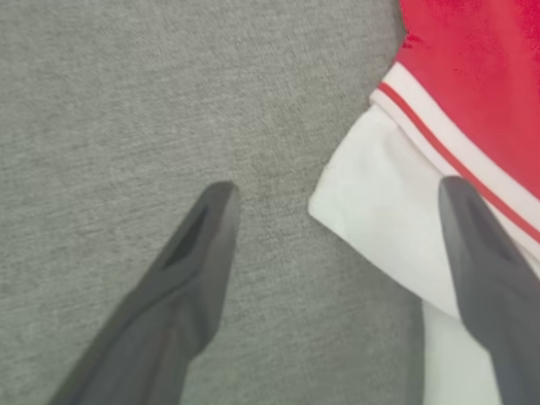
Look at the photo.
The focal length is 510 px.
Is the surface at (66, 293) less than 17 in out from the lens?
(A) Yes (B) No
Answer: (A) Yes
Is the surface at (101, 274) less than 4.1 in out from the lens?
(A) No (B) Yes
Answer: (A) No
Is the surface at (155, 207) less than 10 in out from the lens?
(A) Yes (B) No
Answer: (A) Yes
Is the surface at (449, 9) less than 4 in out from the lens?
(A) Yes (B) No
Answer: (B) No
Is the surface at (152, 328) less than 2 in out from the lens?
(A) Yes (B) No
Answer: (B) No
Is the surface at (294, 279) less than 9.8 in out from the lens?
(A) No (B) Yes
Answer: (B) Yes
